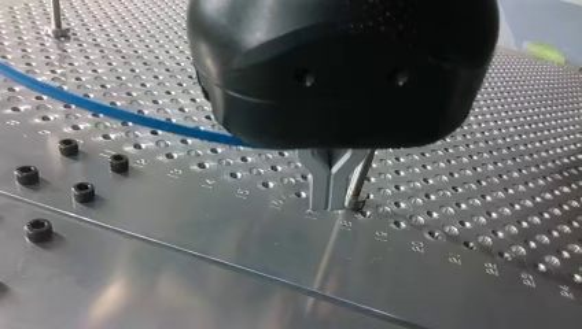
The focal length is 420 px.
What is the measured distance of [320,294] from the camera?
0.18 m

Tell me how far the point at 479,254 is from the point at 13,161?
25.2 cm

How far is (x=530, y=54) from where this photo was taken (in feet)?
2.57

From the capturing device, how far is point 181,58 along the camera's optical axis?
38.2cm

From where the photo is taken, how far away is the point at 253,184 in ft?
0.79

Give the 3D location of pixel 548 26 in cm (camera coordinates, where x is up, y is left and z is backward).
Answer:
(33.3, -57.5, -94.7)

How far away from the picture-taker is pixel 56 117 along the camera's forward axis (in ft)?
0.84

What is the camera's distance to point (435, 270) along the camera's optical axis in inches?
8.36

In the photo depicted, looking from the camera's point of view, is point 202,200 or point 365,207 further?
point 365,207

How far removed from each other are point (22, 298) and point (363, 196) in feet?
0.56

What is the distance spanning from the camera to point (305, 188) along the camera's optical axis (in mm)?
249

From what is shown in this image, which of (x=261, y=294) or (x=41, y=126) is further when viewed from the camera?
(x=41, y=126)

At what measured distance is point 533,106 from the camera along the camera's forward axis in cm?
49.5

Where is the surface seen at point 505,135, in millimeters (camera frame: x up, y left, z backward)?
(36, -198, -394)

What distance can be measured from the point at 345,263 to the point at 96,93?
21.0 cm

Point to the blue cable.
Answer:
(103,106)

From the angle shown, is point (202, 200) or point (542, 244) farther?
point (542, 244)
